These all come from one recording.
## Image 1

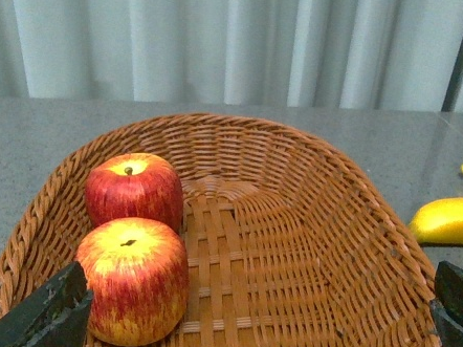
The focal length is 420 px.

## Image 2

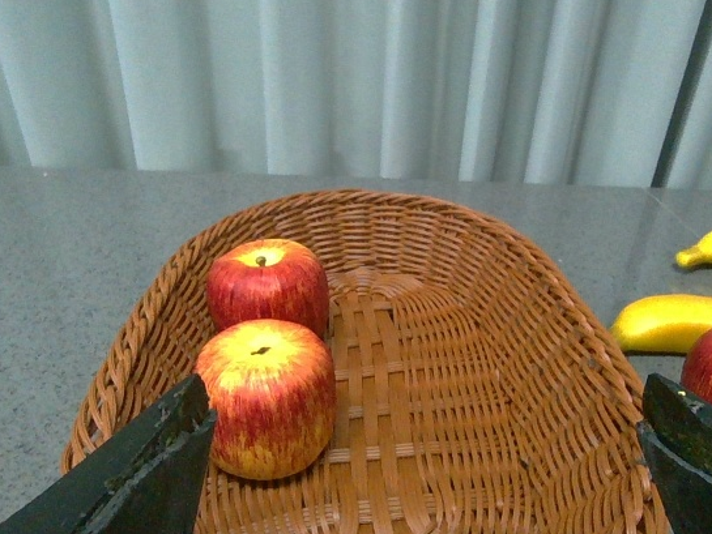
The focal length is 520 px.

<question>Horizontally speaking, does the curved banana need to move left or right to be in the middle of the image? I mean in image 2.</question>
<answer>Left</answer>
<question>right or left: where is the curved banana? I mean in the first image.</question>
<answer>Right</answer>
